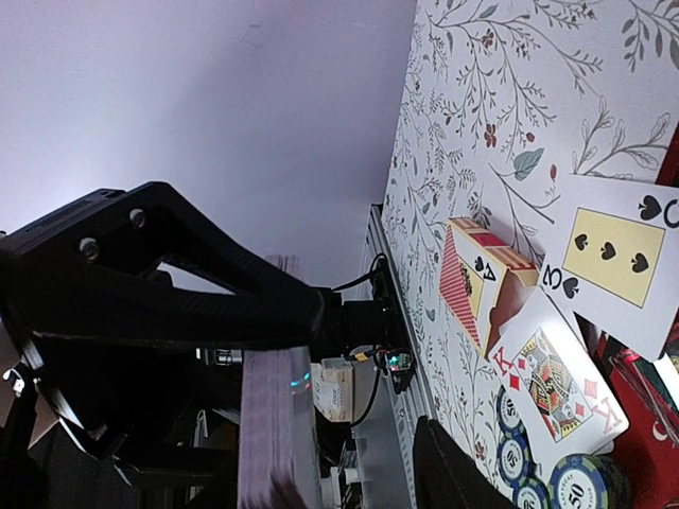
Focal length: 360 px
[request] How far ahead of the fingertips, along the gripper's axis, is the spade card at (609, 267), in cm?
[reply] 4.7 cm more.
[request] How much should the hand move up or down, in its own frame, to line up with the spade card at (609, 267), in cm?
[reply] You'd move 2.8 cm up.
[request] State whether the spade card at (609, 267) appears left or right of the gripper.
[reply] Right for the spade card at (609, 267).
